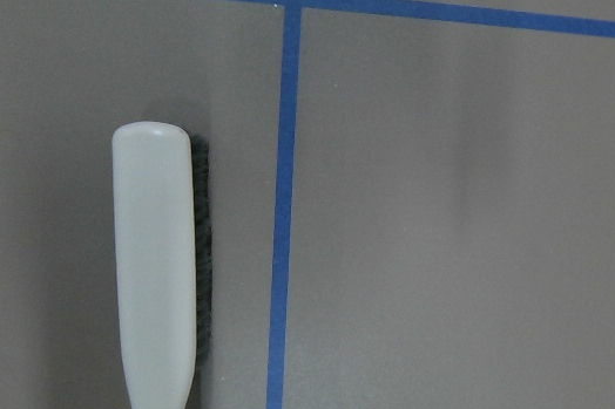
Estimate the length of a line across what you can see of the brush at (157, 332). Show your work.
Real span ≈ 5.4 cm
Edge pixels: (120, 334), (209, 330)
Apparent span = sqrt((209 - 120)^2 + (334 - 330)^2) = 89 px
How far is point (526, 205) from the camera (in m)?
0.341
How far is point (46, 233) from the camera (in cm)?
31.6
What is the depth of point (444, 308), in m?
0.343
